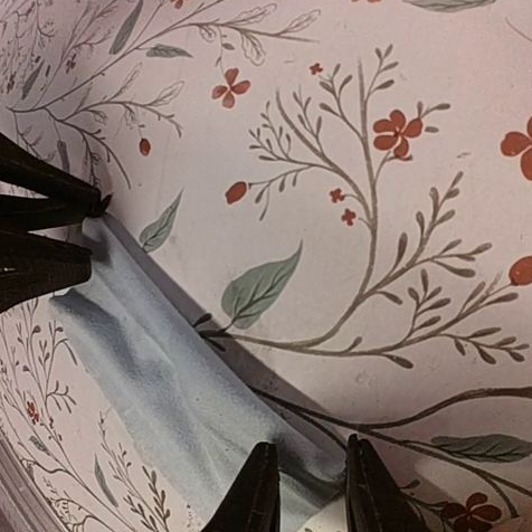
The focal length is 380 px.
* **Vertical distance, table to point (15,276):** 0.03m.
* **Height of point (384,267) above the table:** 0.00m.
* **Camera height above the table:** 0.09m.
